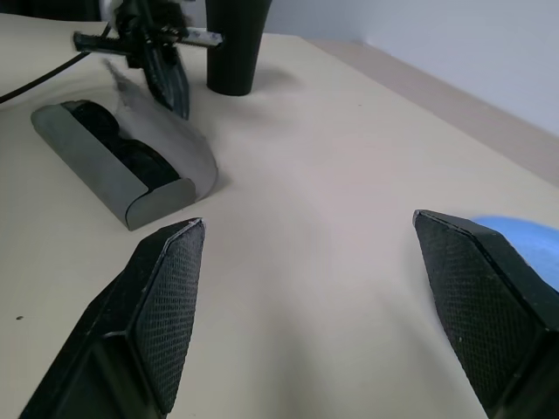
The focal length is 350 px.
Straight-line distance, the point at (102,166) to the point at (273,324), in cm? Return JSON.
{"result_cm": 16.6}
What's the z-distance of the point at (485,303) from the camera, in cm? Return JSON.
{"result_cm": 6.8}
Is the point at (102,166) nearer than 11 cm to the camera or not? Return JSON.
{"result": false}
